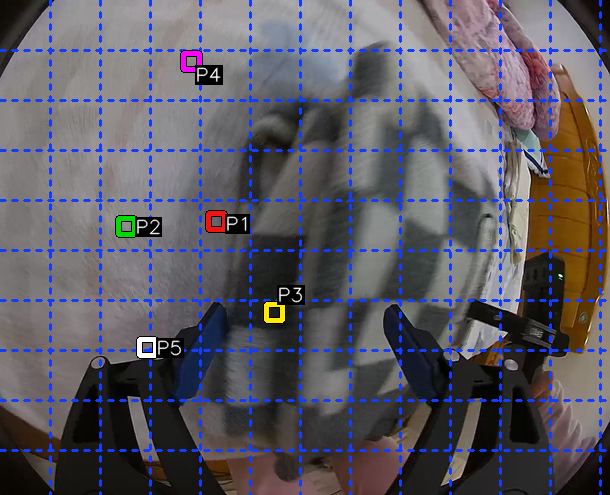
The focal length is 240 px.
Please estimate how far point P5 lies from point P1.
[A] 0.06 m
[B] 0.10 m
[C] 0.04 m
[B]

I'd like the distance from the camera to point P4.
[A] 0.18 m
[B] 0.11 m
[B]

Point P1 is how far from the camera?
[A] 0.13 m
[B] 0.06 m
[A]

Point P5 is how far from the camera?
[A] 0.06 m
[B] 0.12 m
[B]

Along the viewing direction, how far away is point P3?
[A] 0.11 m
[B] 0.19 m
[A]

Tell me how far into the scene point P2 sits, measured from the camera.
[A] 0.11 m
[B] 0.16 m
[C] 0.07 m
[A]

